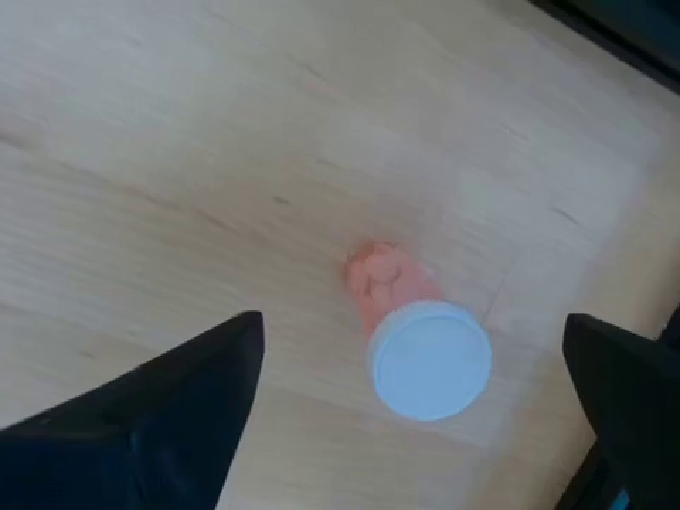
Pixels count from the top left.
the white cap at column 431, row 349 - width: 3 centimetres
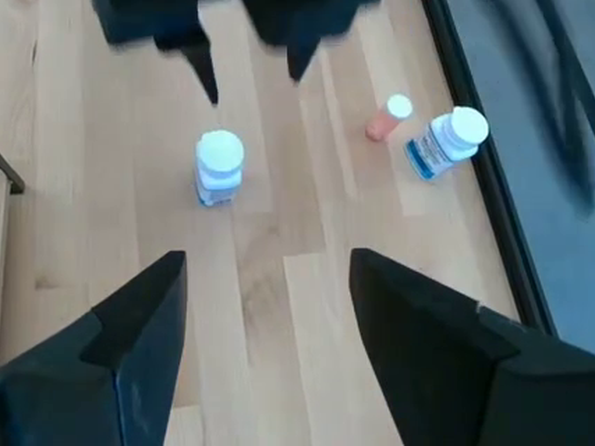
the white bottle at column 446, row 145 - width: 5 centimetres
